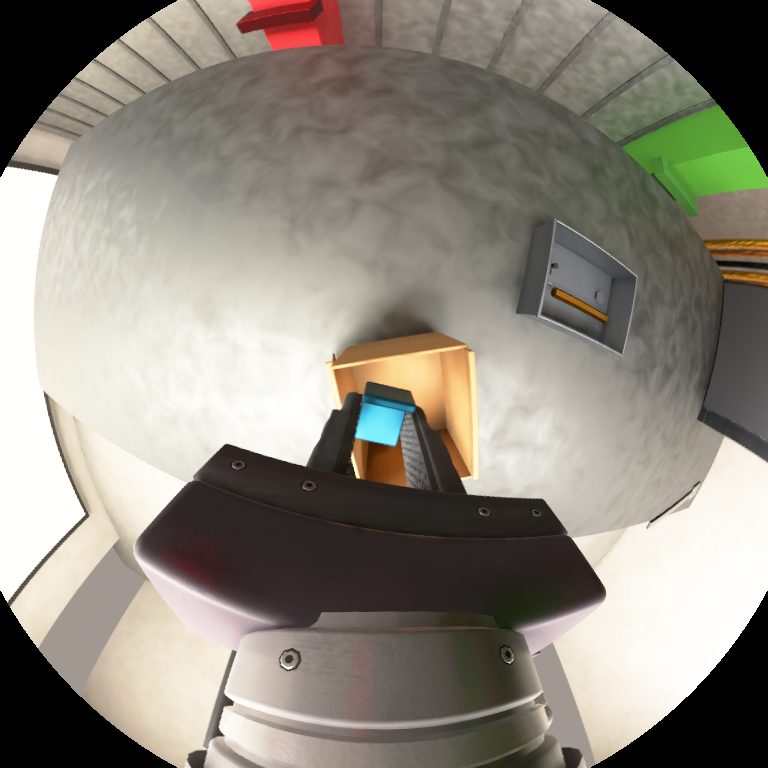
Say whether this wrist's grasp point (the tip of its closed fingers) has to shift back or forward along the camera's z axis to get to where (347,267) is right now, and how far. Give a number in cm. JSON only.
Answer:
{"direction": "forward", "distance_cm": 12.1}

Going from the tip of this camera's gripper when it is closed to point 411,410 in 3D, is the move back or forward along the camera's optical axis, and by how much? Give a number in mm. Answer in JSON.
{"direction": "back", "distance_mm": 33}

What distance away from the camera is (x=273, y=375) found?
1.130 ft

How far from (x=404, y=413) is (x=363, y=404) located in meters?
0.029

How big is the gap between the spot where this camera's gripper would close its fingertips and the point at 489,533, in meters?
0.131

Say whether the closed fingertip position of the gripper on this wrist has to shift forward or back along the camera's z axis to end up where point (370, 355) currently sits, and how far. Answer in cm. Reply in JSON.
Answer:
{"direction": "forward", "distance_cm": 5.2}

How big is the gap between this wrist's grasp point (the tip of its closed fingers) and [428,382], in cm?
17.4

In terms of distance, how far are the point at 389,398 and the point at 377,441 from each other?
0.048 m

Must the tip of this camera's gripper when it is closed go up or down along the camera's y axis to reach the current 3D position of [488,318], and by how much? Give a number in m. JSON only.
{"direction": "up", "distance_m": 0.109}

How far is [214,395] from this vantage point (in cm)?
35.2

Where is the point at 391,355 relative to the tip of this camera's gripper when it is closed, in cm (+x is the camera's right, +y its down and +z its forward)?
(0.8, -4.5, 3.5)

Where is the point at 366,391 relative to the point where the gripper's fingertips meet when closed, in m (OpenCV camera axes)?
(-0.009, -0.017, -0.030)

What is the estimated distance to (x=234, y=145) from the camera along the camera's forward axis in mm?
238

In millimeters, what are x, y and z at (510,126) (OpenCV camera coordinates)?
(197, -402, 232)

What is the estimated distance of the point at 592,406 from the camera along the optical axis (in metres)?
0.364

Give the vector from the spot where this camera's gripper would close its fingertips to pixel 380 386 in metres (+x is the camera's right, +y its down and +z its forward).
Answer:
(-0.001, -0.020, -0.014)

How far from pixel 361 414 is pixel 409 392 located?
3.7 centimetres

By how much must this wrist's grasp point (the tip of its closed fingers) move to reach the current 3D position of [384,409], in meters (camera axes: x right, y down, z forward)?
(0.002, -0.004, -0.005)

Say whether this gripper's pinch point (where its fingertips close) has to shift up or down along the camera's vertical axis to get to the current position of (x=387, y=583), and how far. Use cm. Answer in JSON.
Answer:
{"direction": "down", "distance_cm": 1.6}

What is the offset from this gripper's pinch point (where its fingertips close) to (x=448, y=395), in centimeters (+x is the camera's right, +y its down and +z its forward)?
(8.2, -0.7, 13.7)
